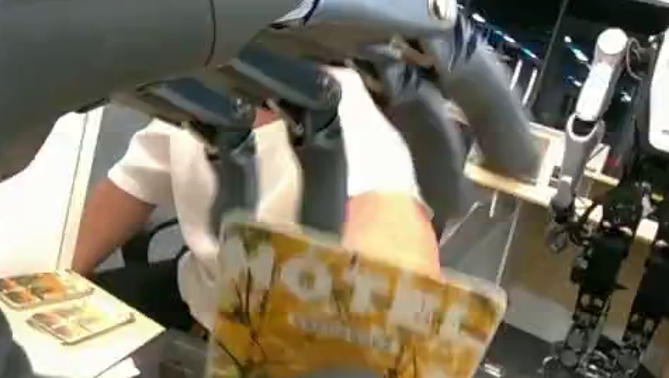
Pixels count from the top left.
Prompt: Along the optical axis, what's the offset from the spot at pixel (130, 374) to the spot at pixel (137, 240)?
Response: 54.8 centimetres

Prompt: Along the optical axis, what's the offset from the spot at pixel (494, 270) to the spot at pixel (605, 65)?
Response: -99.0 centimetres

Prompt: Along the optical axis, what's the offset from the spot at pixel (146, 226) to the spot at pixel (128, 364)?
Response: -51.7 centimetres

